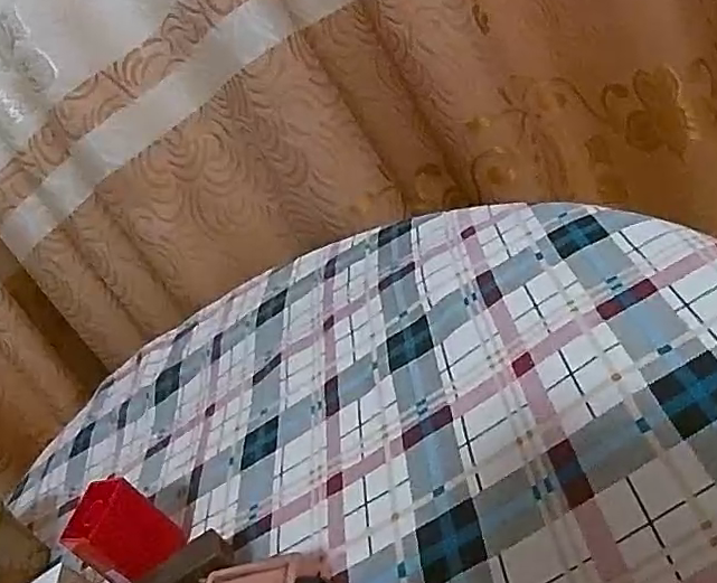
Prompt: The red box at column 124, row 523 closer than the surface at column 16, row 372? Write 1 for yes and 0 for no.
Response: 1

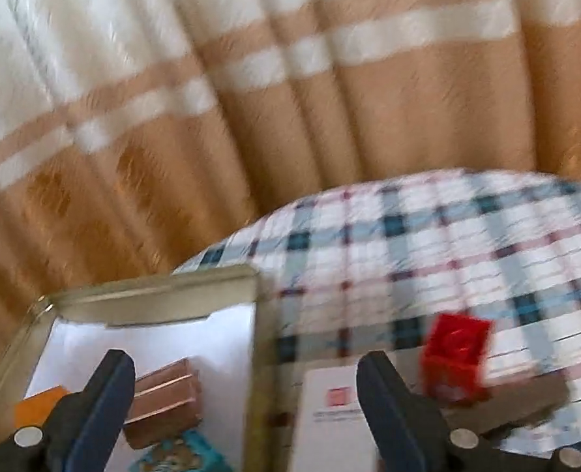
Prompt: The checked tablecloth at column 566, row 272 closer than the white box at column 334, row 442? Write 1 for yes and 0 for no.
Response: 0

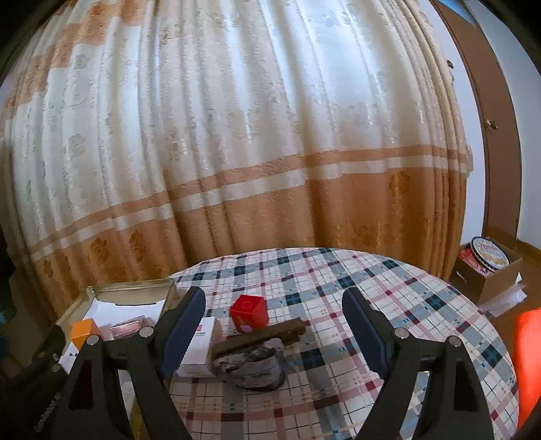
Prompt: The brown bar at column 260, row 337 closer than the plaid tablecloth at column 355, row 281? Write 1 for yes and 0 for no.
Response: 1

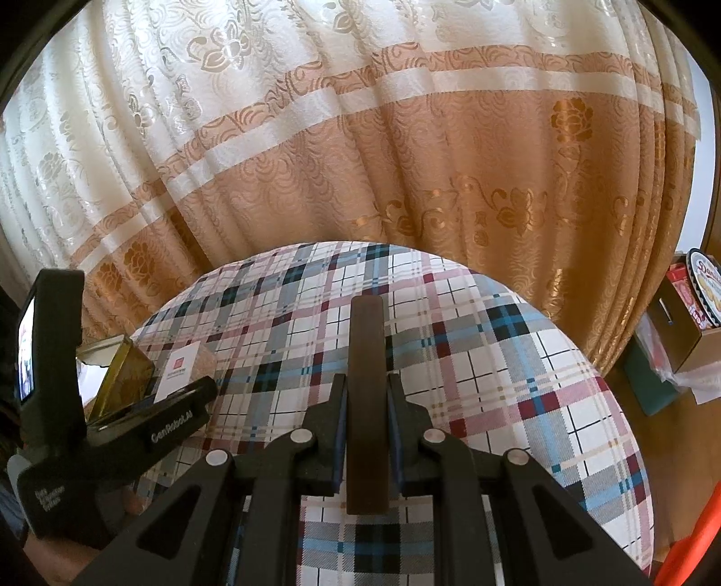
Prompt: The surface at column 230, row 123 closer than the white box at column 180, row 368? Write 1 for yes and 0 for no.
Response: 0

